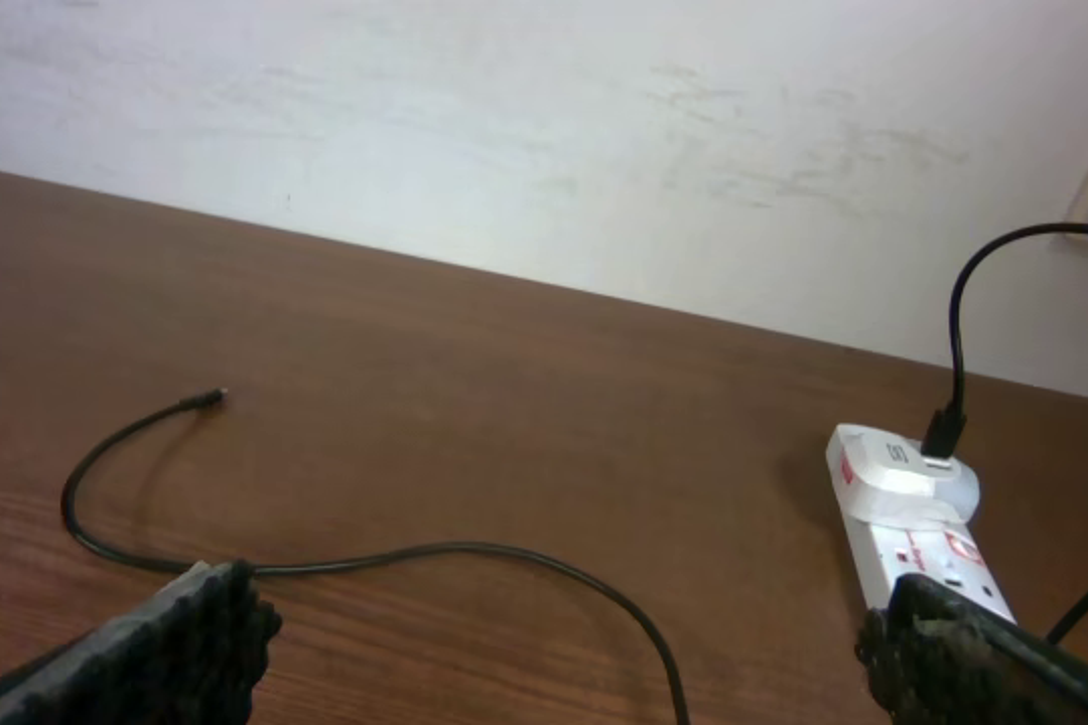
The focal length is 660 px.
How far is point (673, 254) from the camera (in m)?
0.606
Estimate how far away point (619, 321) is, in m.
0.589
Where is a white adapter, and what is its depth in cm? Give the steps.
Position in the image: (907, 494)
Edge pixels: (851, 542), (974, 511)
Size in pixels = √((974 - 851)² + (542 - 511)²) = 127 px
Real size ≈ 6.5 cm
Distance from the camera = focal length × real size / size in pixels = 660 × 6.5 / 127 = 33.8 cm
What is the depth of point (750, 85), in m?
0.532
